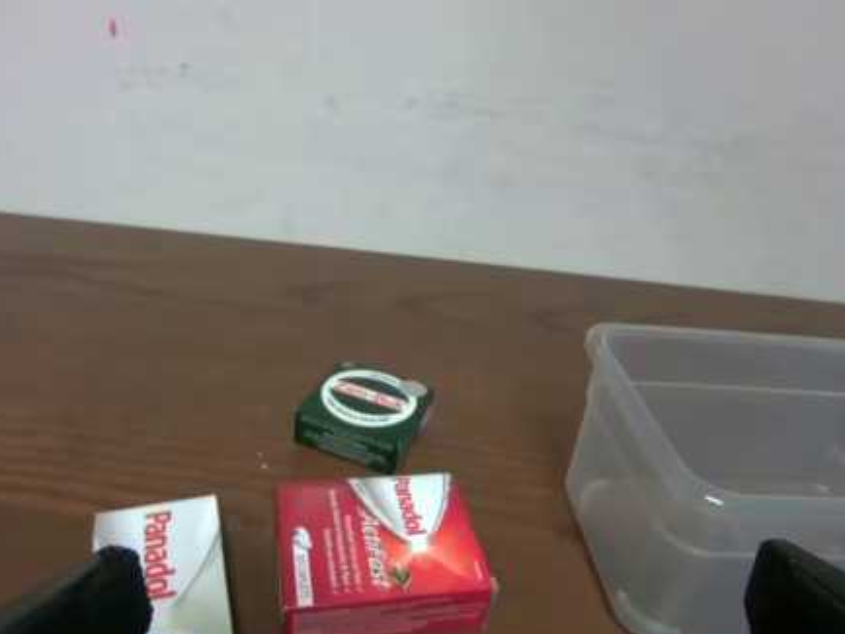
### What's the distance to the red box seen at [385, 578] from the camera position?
10.3 in

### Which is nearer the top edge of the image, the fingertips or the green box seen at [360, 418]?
the green box seen at [360, 418]

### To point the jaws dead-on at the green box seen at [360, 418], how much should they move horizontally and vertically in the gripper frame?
left by 1.6 in, down by 4.6 in

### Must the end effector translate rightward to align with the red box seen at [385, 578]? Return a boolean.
false

